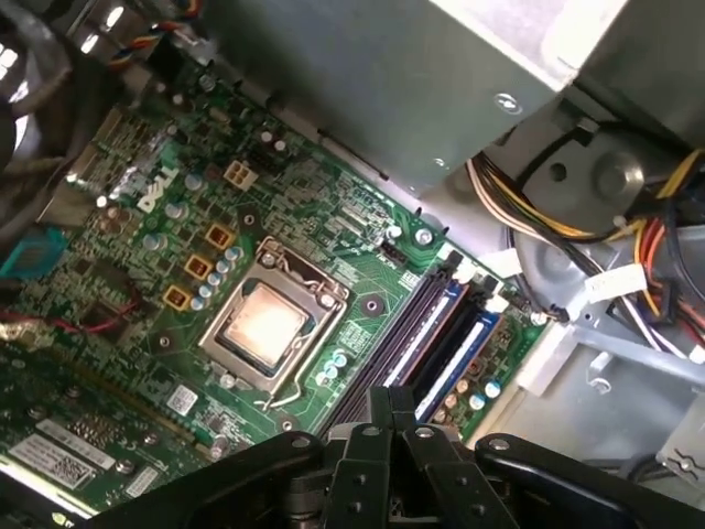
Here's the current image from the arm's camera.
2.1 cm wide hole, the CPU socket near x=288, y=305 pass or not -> No.
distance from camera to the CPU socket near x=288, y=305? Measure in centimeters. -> About 21.4 cm.
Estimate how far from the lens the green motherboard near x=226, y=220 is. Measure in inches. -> About 8.6 in.
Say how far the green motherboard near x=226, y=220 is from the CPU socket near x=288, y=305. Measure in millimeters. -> About 53 mm.
